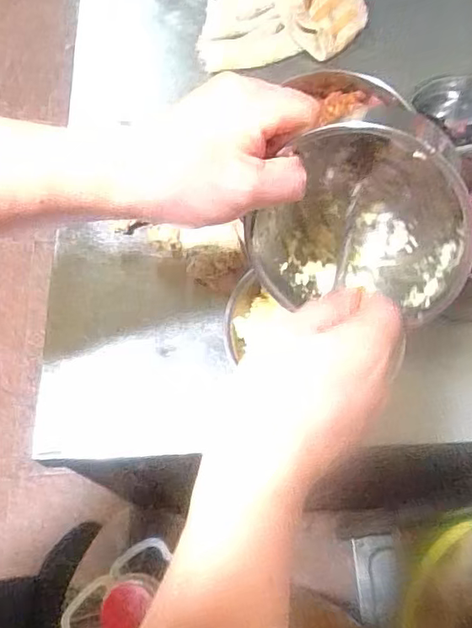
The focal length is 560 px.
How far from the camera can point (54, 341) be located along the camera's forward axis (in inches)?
20.34

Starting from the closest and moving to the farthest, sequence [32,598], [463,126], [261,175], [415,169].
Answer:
1. [261,175]
2. [415,169]
3. [463,126]
4. [32,598]

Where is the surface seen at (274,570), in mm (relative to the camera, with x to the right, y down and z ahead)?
(16, 110, 239)

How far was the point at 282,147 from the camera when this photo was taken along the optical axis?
0.320 meters

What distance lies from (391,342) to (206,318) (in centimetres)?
25.5

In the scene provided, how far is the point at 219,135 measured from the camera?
307mm

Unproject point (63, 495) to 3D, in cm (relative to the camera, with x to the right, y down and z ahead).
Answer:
(-38.0, 40.0, 123.2)

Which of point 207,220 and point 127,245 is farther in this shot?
point 127,245

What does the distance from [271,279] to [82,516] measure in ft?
3.320

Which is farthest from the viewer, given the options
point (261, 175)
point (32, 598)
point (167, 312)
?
point (32, 598)

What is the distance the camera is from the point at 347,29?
0.665 meters

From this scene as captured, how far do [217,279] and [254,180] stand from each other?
0.231 m

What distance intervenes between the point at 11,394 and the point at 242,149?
1189 millimetres

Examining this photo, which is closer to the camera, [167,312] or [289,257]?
[289,257]

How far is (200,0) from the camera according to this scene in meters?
0.683

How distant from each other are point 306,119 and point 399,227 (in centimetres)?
14.2

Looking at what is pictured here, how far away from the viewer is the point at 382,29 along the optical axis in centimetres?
66.7

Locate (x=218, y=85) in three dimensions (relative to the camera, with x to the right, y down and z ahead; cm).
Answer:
(-1.0, -12.8, 31.2)

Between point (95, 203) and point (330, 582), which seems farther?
point (330, 582)

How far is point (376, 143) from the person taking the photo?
1.292 ft

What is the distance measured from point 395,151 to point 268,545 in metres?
0.273

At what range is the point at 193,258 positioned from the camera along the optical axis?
54.0cm

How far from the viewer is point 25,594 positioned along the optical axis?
96.9cm
